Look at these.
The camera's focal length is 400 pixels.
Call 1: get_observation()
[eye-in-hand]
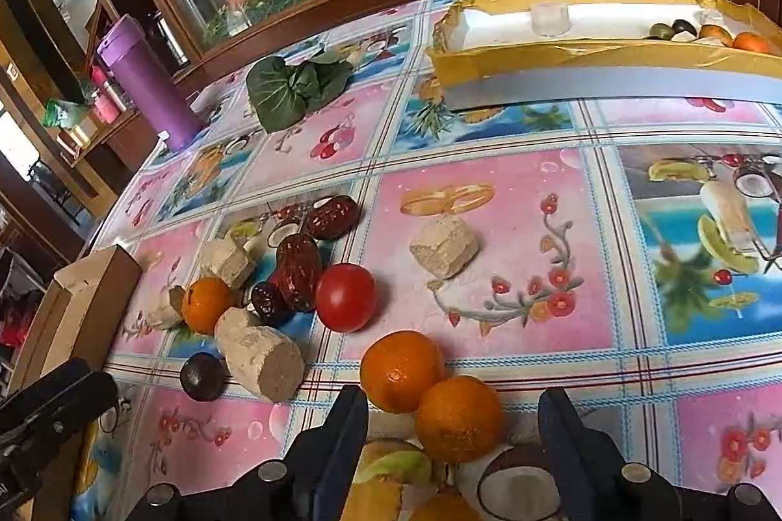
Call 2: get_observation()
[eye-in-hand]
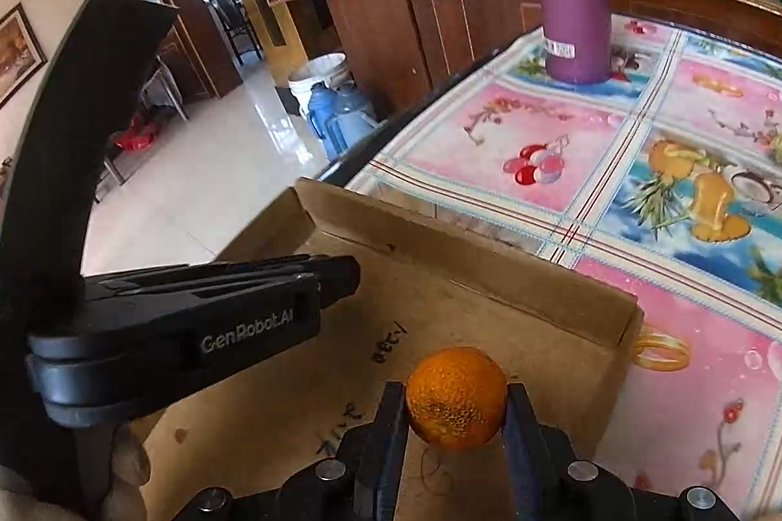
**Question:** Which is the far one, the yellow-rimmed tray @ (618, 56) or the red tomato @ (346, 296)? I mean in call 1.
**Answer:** The yellow-rimmed tray.

